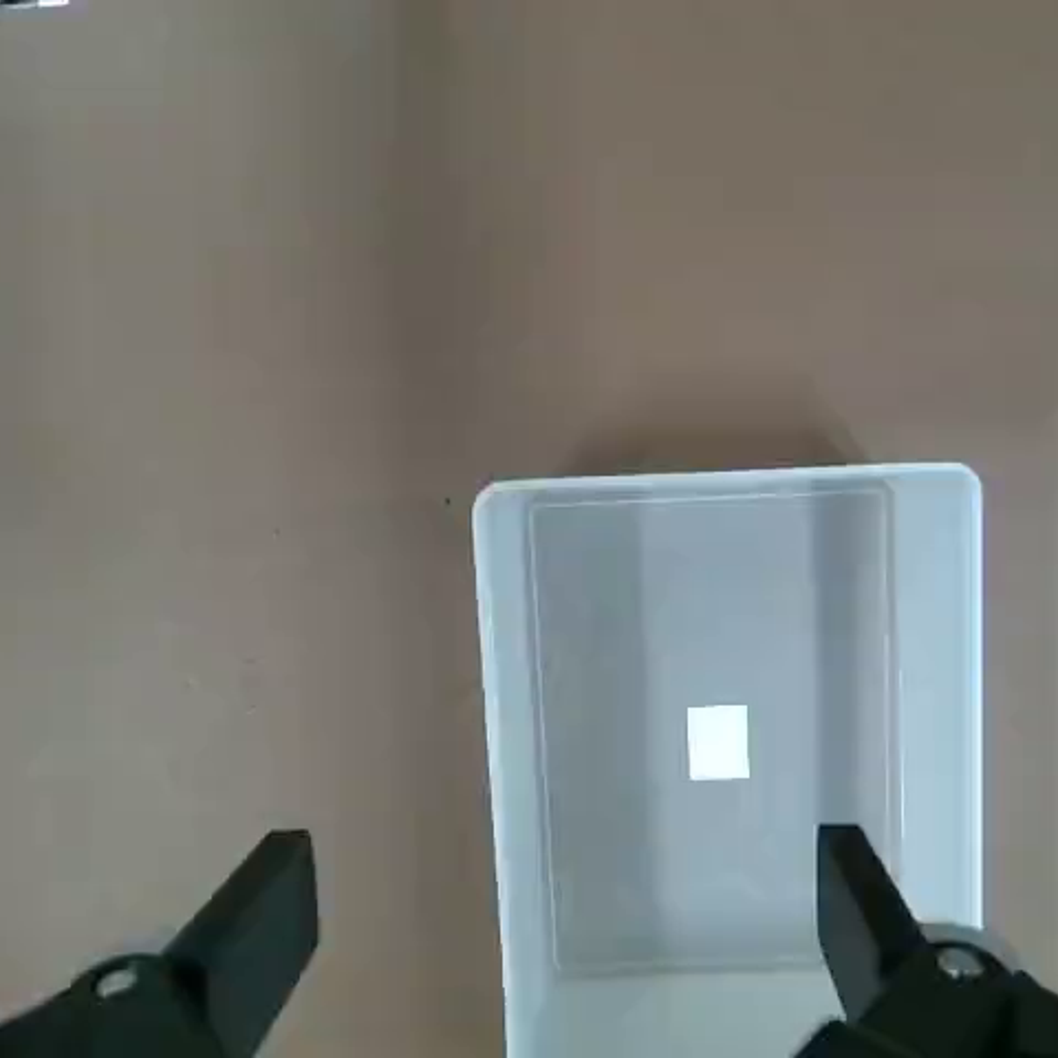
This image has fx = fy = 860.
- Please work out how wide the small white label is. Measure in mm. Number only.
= 34
